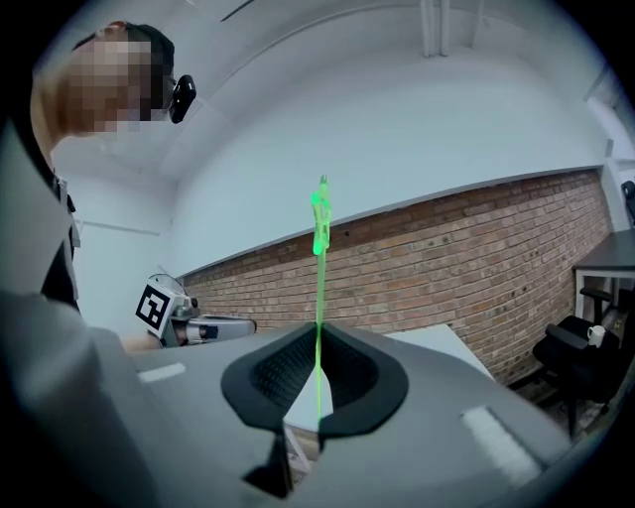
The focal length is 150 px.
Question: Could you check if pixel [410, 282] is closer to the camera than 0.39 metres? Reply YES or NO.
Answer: NO

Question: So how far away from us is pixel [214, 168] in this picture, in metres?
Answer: 1.38 metres or so.

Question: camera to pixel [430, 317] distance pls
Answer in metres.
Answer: 0.67 metres.

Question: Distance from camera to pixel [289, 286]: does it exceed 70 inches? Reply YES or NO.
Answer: NO

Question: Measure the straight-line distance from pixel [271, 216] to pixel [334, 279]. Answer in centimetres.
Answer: The distance is about 58 centimetres.

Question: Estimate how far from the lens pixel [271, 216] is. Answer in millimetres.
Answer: 962 millimetres.

